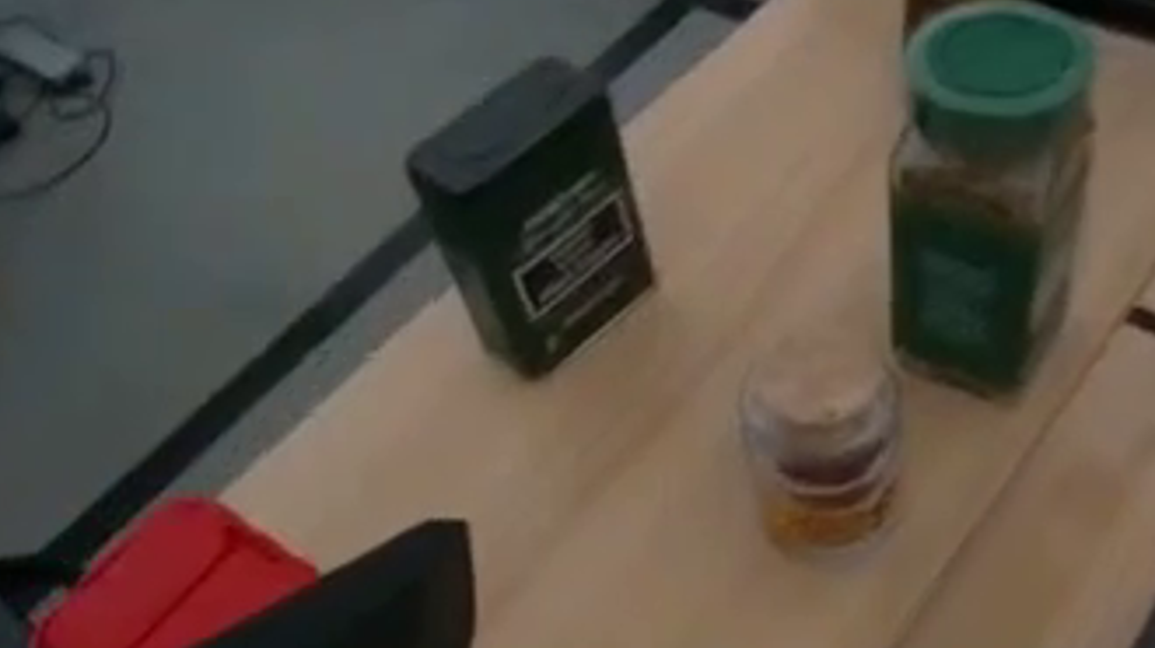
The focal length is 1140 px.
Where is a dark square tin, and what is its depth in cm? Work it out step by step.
Pixel: (530, 215)
Opposite edges: (446, 259), (628, 178)
Size in pixels = √((628 − 446)² + (259 − 178)²) = 199 px
Actual size ≈ 5.9 cm
Depth = focal length × actual size ÷ size in pixels = 1140 × 5.9 ÷ 199 = 33.8 cm
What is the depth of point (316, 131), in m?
2.022
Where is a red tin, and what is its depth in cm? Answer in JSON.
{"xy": [169, 604], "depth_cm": 23.3}
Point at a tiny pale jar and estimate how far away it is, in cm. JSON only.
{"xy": [817, 443], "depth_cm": 27.6}
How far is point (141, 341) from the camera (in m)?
1.746
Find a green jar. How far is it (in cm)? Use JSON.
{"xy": [999, 197], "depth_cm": 27.4}
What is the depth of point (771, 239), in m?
0.388
